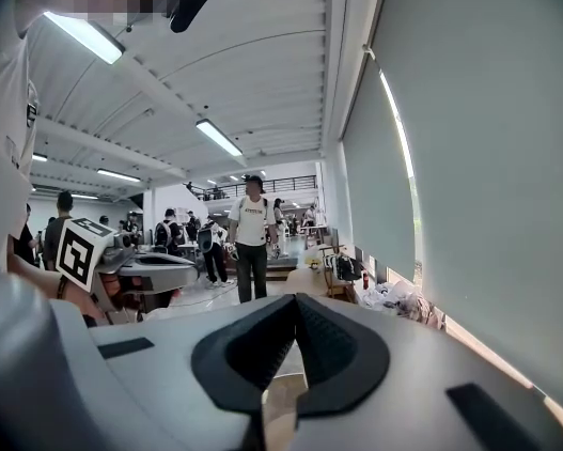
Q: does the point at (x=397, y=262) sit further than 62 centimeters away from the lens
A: yes
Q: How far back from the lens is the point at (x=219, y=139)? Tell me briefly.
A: It's about 225 centimeters away.
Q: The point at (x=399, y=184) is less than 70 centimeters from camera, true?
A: no
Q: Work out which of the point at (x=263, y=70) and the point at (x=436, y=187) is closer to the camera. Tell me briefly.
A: Pretty sure it's the point at (x=436, y=187).
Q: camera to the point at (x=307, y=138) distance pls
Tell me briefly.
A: The depth is 313 centimeters.
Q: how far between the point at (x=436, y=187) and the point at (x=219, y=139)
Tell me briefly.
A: Around 267 centimeters.
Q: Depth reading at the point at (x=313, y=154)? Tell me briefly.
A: Around 371 centimeters.
